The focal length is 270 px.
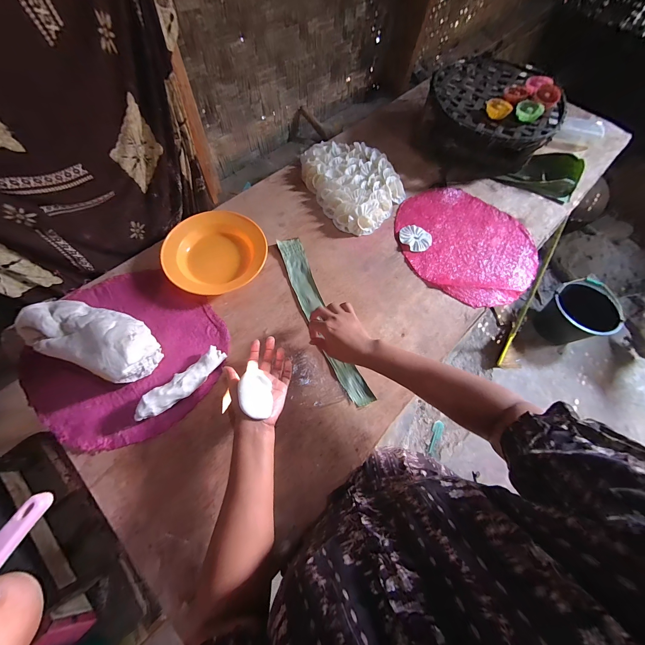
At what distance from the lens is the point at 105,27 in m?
0.384

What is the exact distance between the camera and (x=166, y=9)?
1.404 ft

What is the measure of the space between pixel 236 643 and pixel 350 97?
4.522 feet

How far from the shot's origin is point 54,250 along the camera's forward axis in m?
0.512

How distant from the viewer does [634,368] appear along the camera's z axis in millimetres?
1589

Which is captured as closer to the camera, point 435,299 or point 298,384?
point 298,384

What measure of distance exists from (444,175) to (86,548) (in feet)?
4.220

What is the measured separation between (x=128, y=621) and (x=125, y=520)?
1.071ft

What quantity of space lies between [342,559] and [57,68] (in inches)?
27.58

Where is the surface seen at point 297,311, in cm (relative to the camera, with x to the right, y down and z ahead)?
(-5.3, -2.4, 59.2)

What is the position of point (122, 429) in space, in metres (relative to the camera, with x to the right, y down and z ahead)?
(-0.344, 0.184, 0.470)

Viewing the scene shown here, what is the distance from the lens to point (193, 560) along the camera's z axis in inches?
16.00

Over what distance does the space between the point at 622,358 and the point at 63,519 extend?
2533 mm

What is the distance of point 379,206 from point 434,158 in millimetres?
283

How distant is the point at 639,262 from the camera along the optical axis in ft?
5.413

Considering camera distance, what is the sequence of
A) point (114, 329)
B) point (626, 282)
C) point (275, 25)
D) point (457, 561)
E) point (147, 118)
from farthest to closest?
1. point (626, 282)
2. point (275, 25)
3. point (147, 118)
4. point (114, 329)
5. point (457, 561)

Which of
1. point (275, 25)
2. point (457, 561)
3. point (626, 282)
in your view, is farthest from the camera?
point (626, 282)

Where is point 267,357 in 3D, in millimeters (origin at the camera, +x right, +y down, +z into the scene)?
(-101, 66, 510)

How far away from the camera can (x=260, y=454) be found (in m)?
0.394

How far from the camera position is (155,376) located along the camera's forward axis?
1.668 feet

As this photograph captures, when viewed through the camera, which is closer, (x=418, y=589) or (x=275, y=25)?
(x=418, y=589)

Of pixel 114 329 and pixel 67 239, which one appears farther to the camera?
pixel 67 239

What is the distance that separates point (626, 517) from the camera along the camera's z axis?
17.6cm
